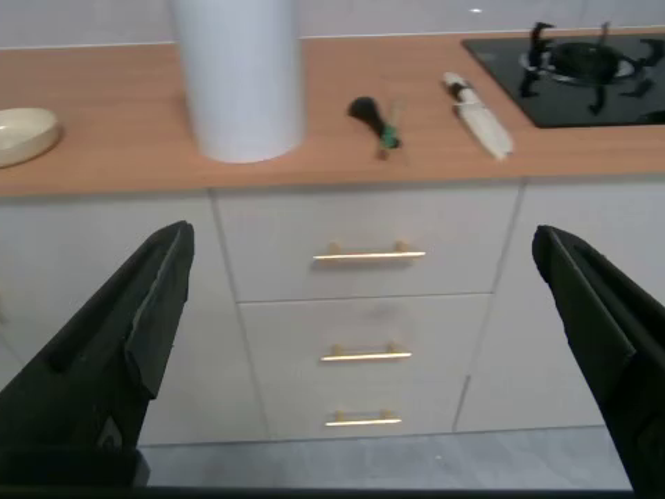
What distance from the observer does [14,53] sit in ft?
3.04

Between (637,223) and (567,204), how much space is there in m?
0.12

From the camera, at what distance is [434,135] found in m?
0.60

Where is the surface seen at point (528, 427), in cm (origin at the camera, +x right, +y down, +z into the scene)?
(44.6, 40.5, 103.2)

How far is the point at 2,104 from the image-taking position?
0.71 metres

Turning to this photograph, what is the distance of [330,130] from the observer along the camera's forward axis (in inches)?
23.95

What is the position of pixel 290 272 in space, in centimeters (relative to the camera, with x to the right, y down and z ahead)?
(-6.1, 3.3, 65.9)

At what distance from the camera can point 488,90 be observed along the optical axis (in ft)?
2.35

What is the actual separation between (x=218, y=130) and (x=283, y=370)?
1.576 ft

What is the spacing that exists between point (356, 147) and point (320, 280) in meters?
0.20

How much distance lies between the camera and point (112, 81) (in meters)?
0.78

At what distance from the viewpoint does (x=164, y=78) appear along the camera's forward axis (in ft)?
2.56

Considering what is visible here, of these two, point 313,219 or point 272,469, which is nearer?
point 313,219

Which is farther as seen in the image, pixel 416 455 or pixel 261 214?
pixel 416 455

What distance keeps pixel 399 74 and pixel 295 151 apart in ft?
1.05

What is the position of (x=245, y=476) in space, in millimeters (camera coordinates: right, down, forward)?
(-193, 506, 1017)

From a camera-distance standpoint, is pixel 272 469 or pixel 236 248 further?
pixel 272 469

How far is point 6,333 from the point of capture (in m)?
0.77

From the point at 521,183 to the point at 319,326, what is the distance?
378 millimetres

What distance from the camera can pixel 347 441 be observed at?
3.455 feet

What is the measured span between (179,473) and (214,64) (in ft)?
3.02
